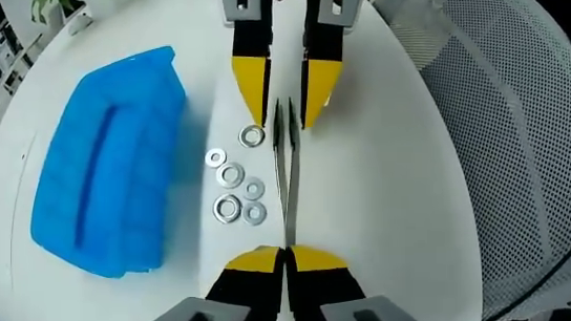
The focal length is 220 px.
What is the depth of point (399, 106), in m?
0.172
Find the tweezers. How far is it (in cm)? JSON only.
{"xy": [293, 179], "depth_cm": 14.6}
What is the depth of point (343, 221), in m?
0.130
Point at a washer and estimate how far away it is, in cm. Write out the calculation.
Position in the image: (238, 178)
Edge pixels: (216, 175), (244, 175)
Apparent size = 244 - 216 = 28 px
Actual size ≈ 2.0 cm
Depth = focal length * actual size / apparent size = 220 * 2.0 / 28 = 15.7 cm
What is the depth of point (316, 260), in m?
0.092
